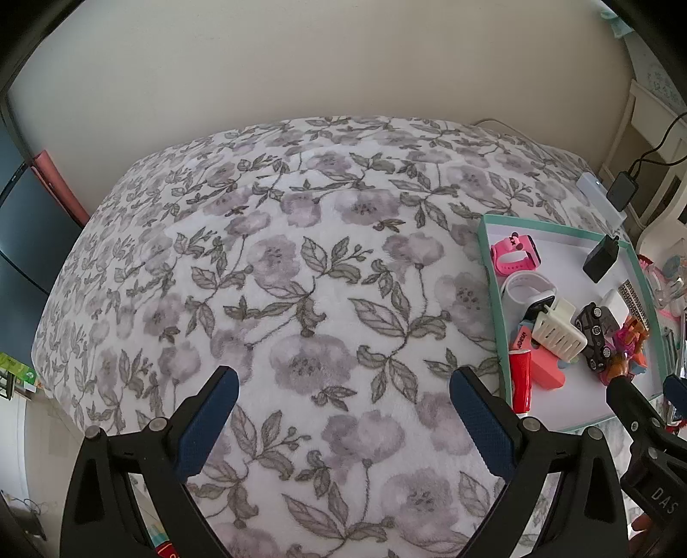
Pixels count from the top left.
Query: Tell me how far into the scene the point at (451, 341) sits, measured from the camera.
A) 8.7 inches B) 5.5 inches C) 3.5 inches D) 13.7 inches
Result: A
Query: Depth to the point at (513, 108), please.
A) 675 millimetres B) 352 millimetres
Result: B
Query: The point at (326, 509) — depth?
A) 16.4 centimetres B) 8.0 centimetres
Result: A
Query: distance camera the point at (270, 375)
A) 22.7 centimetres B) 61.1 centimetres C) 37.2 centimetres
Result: A
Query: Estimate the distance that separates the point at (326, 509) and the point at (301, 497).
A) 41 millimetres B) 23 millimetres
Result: B
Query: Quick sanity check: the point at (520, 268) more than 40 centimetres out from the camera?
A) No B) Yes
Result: A
